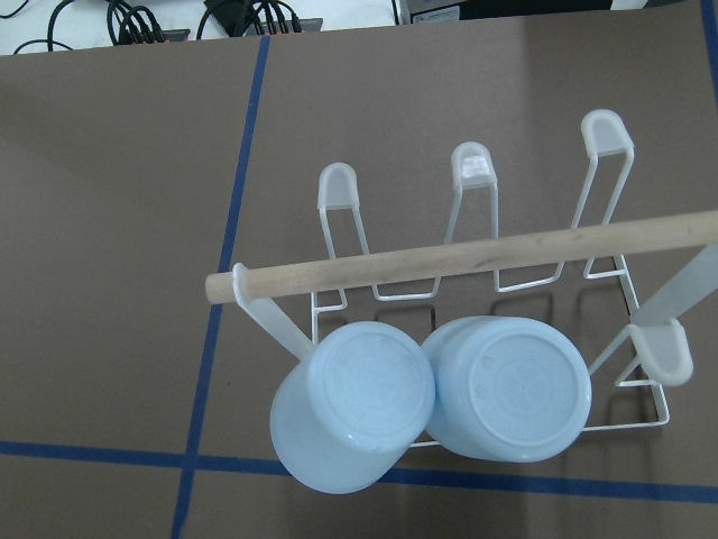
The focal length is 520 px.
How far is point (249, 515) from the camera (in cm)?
35.5
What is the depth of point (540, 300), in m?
0.378
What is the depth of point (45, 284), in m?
0.449
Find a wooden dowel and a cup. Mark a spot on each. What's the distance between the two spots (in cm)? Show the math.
Wooden dowel: pixel (689, 229), depth ≈ 20.5 cm
Cup: pixel (352, 407), depth ≈ 21.2 cm
Gap in the image plane ≈ 15.2 cm
Depth gap = 21.2 − 20.5 = 0.7 cm
Straight-line distance = √(gap in the image plane² + depth gap²) = √(15.2² + 0.7²) = 15.2 cm
